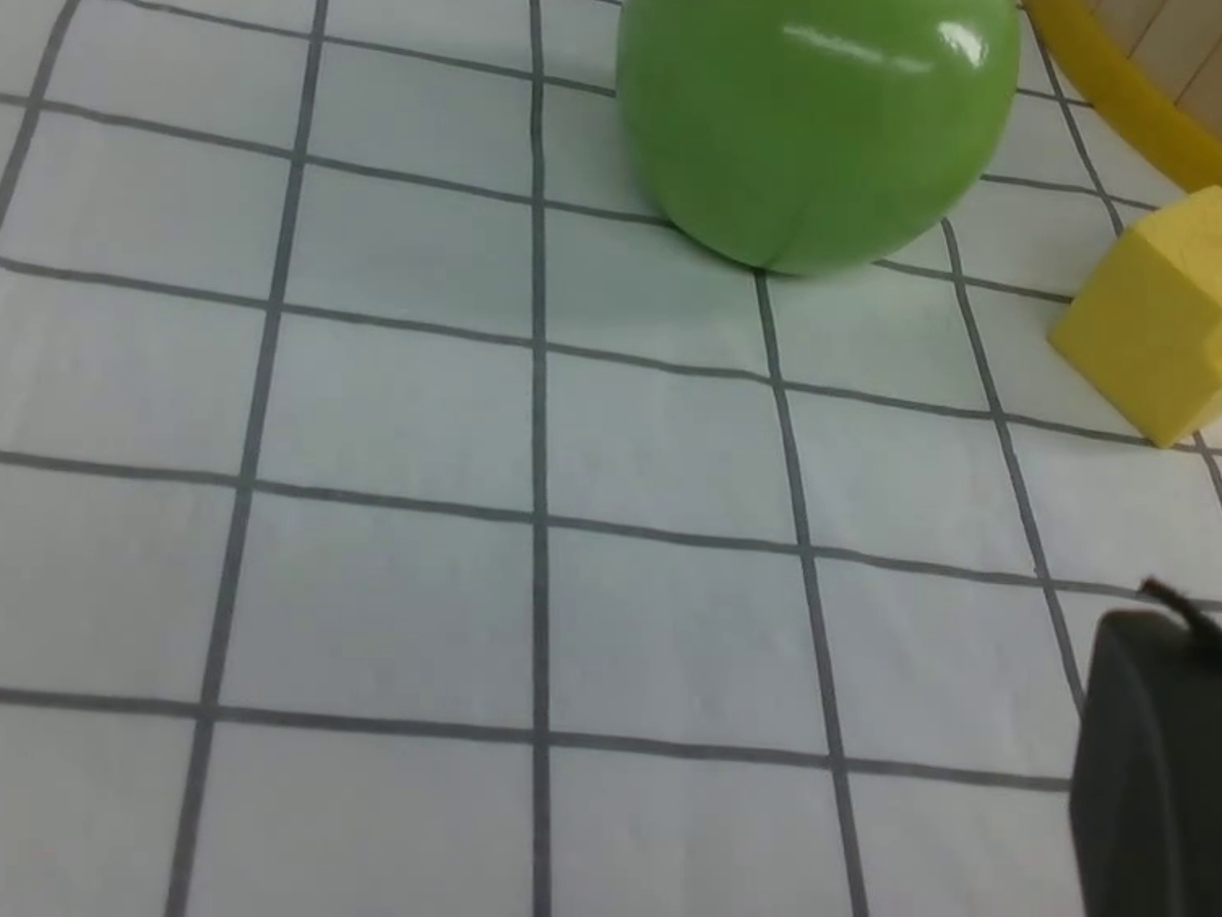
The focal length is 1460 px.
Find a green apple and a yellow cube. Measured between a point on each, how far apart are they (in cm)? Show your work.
Green apple: pixel (818, 10), depth ≈ 26.3 cm
Yellow cube: pixel (1201, 302), depth ≈ 28.6 cm
Offset across the image ≈ 9.3 cm
Depth offset = 28.6 − 26.3 = 2.3 cm
Straight-line distance = √(offset across the image² + depth offset²) = √(9.3² + 2.3²) = 9.6 cm
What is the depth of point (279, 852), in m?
0.20
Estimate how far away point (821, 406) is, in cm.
28.3
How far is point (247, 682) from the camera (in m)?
0.21
